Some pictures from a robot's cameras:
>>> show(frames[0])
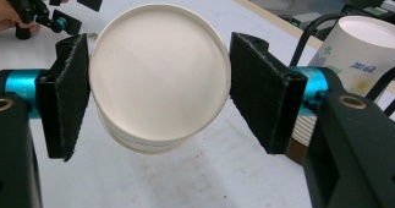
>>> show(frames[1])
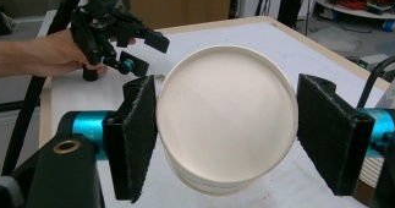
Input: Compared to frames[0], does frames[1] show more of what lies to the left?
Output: yes
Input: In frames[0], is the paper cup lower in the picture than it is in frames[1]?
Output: no
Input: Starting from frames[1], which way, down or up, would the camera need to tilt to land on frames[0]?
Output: down
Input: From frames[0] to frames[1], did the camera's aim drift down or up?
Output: up
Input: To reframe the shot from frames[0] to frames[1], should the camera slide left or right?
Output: left
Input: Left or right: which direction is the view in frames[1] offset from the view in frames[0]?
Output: left
